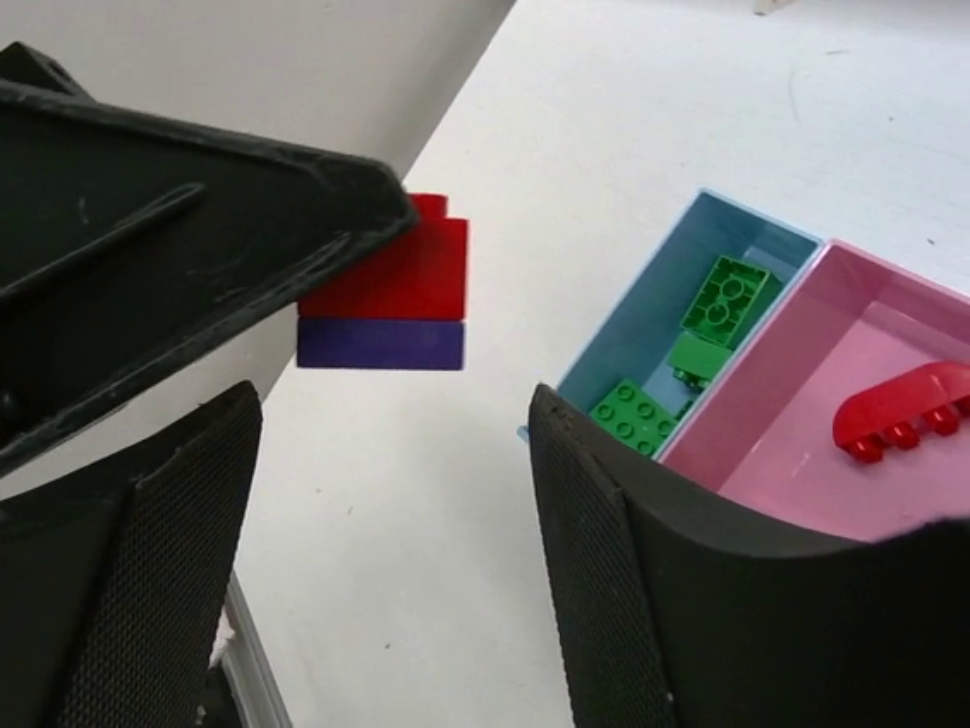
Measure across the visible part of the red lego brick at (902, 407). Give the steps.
Real size ≈ 3.1 cm
Edge pixels: (892, 379), (916, 443)
Apparent size = √((916 - 892)² + (443 - 379)²) = 68 px
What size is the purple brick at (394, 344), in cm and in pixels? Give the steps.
Real size ≈ 3.1 cm
Edge pixels: (297, 342), (462, 346)
Apparent size = √((462 - 297)² + (346 - 342)²) = 165 px
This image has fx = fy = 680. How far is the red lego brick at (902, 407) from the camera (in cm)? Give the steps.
Distance from the camera = focal length × real size / apparent size = 680 × 3.1 / 68 = 31.0 cm
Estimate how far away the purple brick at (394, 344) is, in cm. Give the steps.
Distance from the camera = focal length × real size / apparent size = 680 × 3.1 / 165 = 12.8 cm
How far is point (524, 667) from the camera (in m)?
0.414
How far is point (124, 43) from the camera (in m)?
0.557
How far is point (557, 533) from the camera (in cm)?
11.9
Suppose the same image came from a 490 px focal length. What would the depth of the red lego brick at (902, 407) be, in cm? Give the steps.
Distance from the camera = focal length × real size / apparent size = 490 × 3.1 / 68 = 22.3 cm
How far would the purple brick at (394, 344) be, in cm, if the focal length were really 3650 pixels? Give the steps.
Distance from the camera = focal length × real size / apparent size = 3650 × 3.1 / 165 = 68.6 cm
